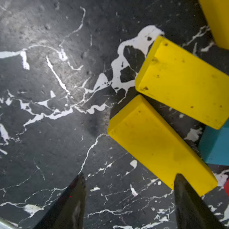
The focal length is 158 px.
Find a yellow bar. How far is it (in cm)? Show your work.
Pixel: (155, 142)
Opposite edges: (147, 168), (180, 137)
Span in pixels = √((180 - 147)² + (168 - 137)²) = 45 px
Physical span ≈ 3.1 cm
Depth = focal length · physical span / span in pixels = 158 · 3.1 / 45 = 10.9 cm
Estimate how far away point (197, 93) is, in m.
0.090
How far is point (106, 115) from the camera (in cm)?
11.1
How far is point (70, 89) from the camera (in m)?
0.102
